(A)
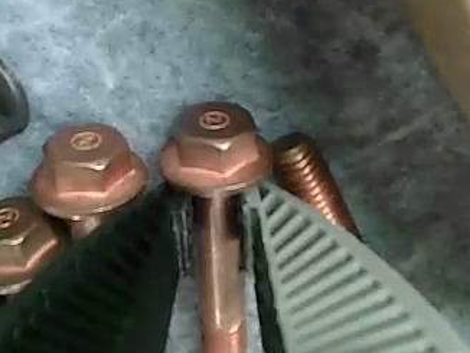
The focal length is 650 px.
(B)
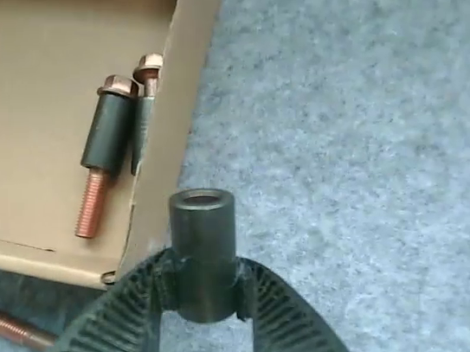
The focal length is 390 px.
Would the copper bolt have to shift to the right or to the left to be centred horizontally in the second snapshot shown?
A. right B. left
A
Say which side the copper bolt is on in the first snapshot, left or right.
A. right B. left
B
